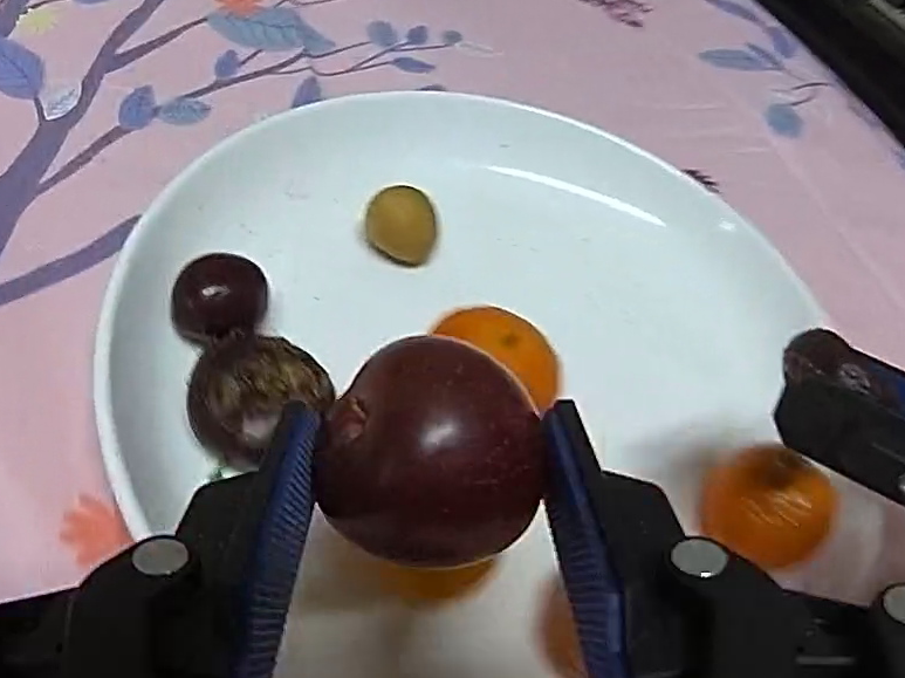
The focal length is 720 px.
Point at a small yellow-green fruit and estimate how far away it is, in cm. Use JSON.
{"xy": [399, 227], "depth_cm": 25.2}
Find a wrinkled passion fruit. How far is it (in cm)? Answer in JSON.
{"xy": [251, 401], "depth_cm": 18.2}
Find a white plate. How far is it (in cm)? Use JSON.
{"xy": [614, 201], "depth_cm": 30.1}
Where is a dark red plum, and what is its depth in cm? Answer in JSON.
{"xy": [438, 471], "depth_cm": 10.3}
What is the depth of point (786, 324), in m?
0.26
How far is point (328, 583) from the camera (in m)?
0.17
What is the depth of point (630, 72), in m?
0.41
